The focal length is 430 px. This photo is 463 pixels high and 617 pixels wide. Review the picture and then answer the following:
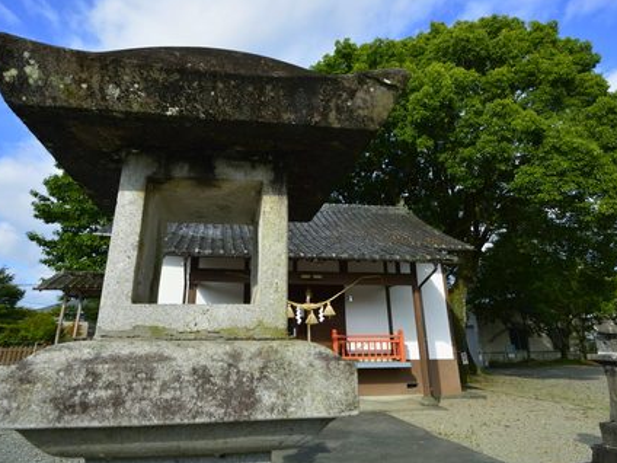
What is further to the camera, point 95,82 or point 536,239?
point 536,239

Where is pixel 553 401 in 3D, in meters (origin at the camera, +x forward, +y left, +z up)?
(11.60, -6.61, -4.56)

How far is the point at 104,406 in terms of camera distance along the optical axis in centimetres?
141

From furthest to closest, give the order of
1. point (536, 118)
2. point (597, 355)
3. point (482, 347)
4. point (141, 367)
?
1. point (482, 347)
2. point (536, 118)
3. point (597, 355)
4. point (141, 367)

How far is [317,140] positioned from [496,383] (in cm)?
1674

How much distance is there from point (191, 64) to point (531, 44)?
17055 millimetres

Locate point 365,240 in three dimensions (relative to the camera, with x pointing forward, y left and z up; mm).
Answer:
(12503, -1679, -272)

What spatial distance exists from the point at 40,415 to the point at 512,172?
47.3 feet

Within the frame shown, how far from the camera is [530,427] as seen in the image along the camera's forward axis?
328 inches

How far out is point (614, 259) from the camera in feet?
54.2

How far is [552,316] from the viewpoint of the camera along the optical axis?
28563 mm

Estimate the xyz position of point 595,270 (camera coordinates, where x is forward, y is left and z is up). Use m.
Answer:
(17.27, -11.57, -1.55)

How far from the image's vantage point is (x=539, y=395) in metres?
12.8

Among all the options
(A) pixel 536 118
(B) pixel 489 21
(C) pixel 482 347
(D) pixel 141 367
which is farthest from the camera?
(C) pixel 482 347

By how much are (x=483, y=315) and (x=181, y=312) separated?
32.5 metres

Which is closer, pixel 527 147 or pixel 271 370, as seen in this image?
pixel 271 370

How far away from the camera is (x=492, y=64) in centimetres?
1545

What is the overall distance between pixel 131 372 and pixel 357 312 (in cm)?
1115

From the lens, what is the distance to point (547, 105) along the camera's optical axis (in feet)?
46.0

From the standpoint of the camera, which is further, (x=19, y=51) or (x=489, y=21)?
(x=489, y=21)

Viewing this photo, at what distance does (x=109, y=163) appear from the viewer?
1.99 m

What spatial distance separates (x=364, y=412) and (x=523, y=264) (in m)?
14.0

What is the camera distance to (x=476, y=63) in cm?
1555
